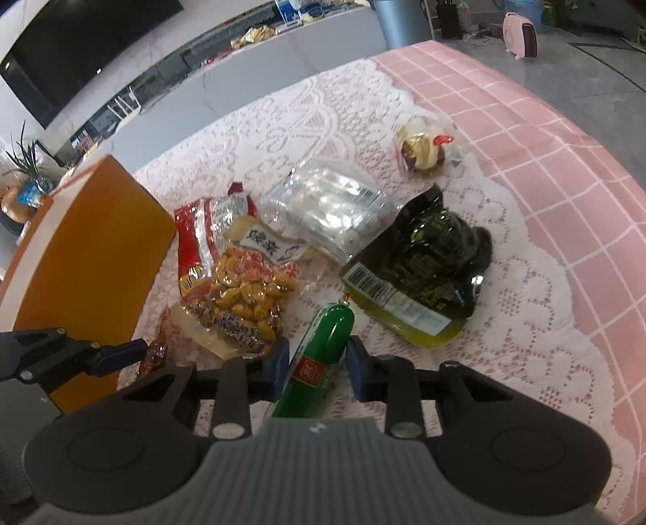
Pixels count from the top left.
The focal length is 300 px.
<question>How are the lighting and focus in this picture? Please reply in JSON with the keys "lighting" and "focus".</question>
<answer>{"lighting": "bright, with some glare on shiny packaging", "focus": "fairly clear, slightly soft"}</answer>
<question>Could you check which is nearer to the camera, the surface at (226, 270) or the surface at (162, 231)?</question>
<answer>The surface at (226, 270)</answer>
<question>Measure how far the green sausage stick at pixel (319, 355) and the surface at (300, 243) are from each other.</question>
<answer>About 106 mm</answer>
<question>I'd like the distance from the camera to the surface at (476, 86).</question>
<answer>About 263 mm</answer>
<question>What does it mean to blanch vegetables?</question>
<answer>Boil them briefly, then cool them in ice water</answer>
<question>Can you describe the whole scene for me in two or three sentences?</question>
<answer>Several packaged snacks lie on a white lace cloth over a pink checked tablecloth, including a clear bag of golden-brown nuggets, a dark pouch and a green wrapped stick. A black gripper reaches in from the bottom edge, with an orange box to the left. Behind the table there is a grey floor, a light-coloured counter and a large dark screen on the wall.</answer>
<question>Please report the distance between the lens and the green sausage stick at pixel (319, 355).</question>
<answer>About 130 mm</answer>
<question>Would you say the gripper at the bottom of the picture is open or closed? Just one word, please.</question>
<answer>Open</answer>
